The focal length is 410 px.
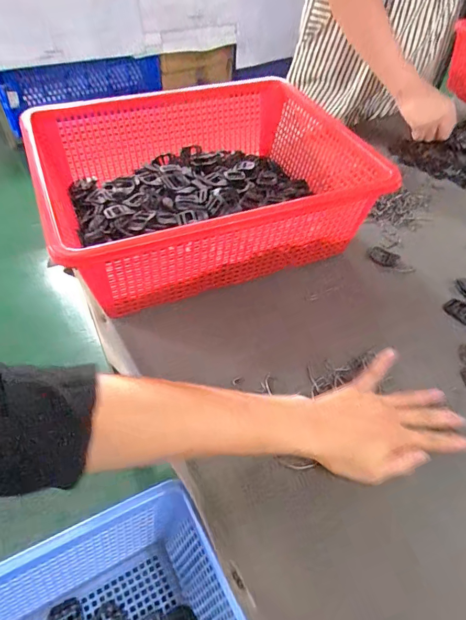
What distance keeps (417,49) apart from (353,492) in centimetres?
81.2

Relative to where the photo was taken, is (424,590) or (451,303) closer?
(424,590)

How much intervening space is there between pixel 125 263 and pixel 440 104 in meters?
0.613

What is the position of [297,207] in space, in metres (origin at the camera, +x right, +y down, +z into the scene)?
(0.067, -0.107, 0.428)

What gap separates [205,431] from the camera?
0.320 metres

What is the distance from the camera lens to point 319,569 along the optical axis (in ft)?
1.116

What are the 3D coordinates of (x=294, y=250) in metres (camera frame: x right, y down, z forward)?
(0.076, -0.073, 0.508)

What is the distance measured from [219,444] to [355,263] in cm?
32.6

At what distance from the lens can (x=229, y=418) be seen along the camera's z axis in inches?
12.78

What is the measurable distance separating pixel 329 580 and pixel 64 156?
606mm

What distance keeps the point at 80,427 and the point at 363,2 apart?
32.31 inches

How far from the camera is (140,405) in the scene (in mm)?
302

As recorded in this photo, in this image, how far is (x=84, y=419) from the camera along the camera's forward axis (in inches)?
11.37

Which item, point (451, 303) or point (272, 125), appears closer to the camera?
point (451, 303)

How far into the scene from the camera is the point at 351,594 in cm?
33.0

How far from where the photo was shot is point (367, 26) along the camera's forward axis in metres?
0.743

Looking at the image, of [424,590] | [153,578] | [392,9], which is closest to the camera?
[424,590]

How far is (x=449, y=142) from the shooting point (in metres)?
0.819

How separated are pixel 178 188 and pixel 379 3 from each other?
513 mm

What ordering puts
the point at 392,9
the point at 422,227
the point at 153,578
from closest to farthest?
1. the point at 153,578
2. the point at 422,227
3. the point at 392,9

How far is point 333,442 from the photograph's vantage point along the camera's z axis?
1.146 feet

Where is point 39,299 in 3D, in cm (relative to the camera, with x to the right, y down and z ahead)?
(-71.1, -3.9, 151.9)

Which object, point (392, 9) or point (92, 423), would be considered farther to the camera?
point (392, 9)
